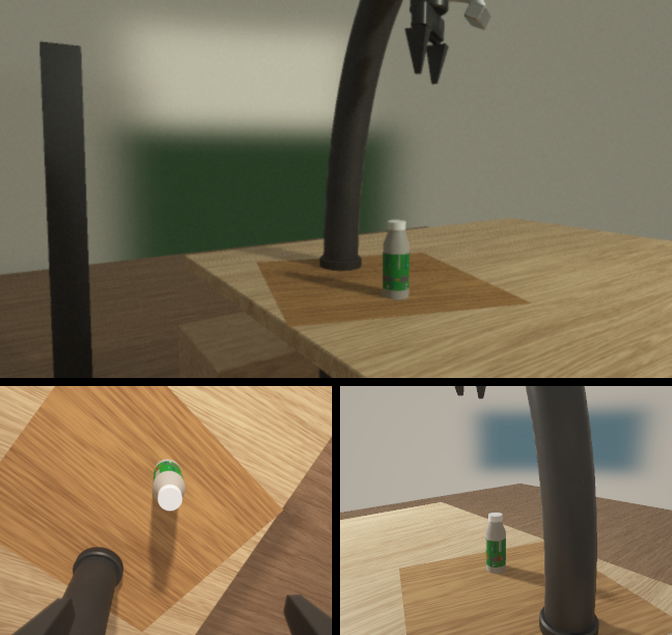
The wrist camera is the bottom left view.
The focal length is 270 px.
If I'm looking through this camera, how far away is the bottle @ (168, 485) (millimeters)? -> Maybe 339 millimeters.
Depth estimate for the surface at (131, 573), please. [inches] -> Looks like 20.8 inches.
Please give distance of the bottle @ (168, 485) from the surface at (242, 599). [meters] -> Roughly 1.559 meters in a straight line.
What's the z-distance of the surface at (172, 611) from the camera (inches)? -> Approximately 22.4 inches.
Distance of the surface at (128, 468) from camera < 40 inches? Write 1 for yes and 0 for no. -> 1
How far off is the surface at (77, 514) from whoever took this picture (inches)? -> Approximately 18.8 inches.
